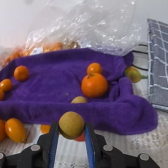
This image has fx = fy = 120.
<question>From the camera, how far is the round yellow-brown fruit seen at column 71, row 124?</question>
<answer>Approx. 10.4 cm.</answer>
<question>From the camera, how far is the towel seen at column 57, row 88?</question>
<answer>Approx. 24.7 cm.</answer>
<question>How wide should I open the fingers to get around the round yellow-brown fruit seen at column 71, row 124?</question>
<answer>Approx. 2.5 cm.</answer>
